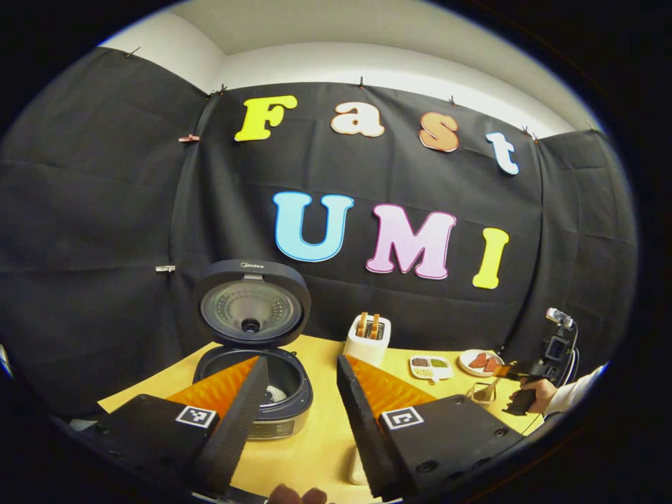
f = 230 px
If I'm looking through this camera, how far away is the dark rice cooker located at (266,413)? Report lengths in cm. 27 cm
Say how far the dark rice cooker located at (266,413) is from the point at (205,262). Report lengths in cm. 92 cm
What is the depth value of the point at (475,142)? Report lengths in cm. 82 cm
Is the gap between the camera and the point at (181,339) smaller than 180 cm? Yes
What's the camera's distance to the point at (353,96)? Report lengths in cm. 87 cm
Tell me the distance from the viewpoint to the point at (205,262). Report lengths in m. 0.97 m
